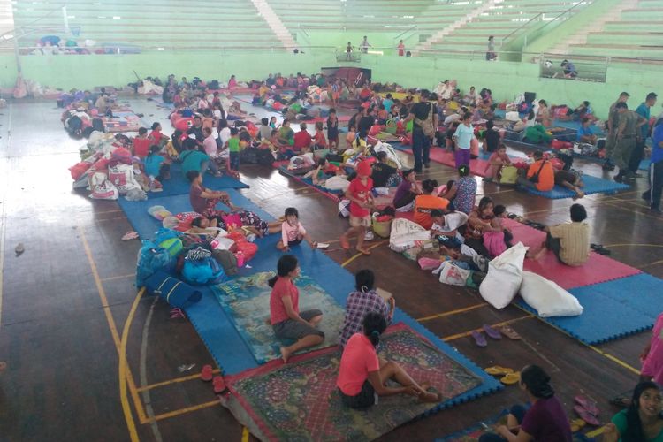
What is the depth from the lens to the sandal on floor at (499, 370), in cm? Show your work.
Opposite edges: (484, 368), (512, 373)
True size across the line of sight ≈ 27.9 cm
Apparent size = √((512 − 484)² + (373 − 368)²) = 28 px
Focal length ≈ 550 px
Depth = focal length × true size ÷ apparent size = 550 × 27.9 ÷ 28 = 548.0 cm
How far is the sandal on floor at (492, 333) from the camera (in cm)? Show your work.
Opposite edges: (482, 327), (501, 338)
True size across the line of sight ≈ 24.4 cm
Apparent size = √((501 − 482)² + (338 − 327)²) = 22 px
Depth = focal length × true size ÷ apparent size = 550 × 24.4 ÷ 22 = 610.0 cm
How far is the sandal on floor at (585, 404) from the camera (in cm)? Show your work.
Opposite edges: (575, 396), (599, 413)
True size across the line of sight ≈ 27.2 cm
Apparent size = √((599 − 575)² + (413 − 396)²) = 29 px
Depth = focal length × true size ÷ apparent size = 550 × 27.2 ÷ 29 = 515.9 cm
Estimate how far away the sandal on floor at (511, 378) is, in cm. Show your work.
Opposite edges: (499, 380), (519, 377)
True size across the line of sight ≈ 20.1 cm
Apparent size = √((519 − 499)² + (380 − 377)²) = 20 px
Depth = focal length × true size ÷ apparent size = 550 × 20.1 ÷ 20 = 552.8 cm
